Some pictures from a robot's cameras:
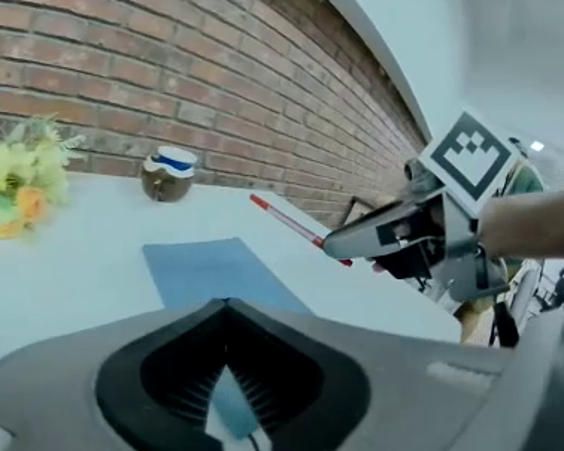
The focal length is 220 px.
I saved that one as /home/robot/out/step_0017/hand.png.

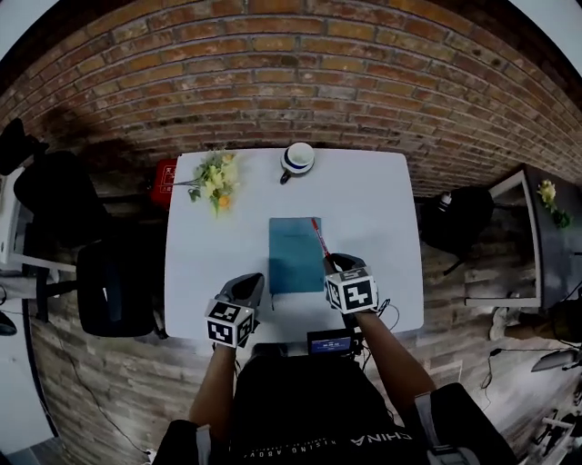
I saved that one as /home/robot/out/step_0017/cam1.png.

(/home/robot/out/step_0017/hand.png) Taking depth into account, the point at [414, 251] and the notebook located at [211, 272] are 8.7 inches apart.
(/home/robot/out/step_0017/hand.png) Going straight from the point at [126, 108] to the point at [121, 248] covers 14.8 inches.
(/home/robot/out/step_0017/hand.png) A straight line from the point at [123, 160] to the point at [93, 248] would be 14.1 inches long.
